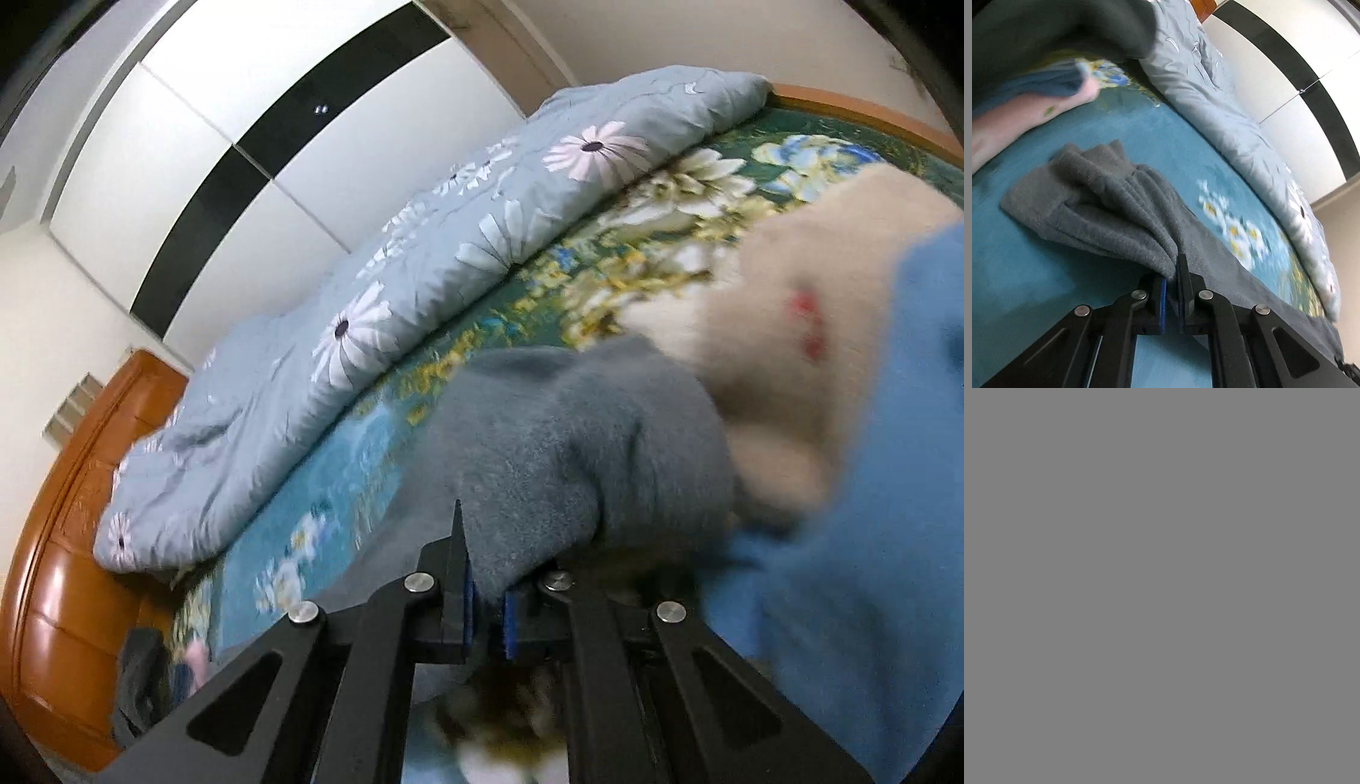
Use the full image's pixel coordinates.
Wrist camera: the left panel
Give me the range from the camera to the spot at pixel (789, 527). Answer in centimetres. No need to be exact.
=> 12 cm
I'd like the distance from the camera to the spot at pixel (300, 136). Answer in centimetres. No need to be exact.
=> 108 cm
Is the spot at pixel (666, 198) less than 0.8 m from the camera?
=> Yes
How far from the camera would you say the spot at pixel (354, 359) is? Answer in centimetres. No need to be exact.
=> 49 cm
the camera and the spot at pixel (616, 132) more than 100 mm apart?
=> Yes
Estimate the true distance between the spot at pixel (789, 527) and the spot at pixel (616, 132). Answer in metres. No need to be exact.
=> 0.48 m
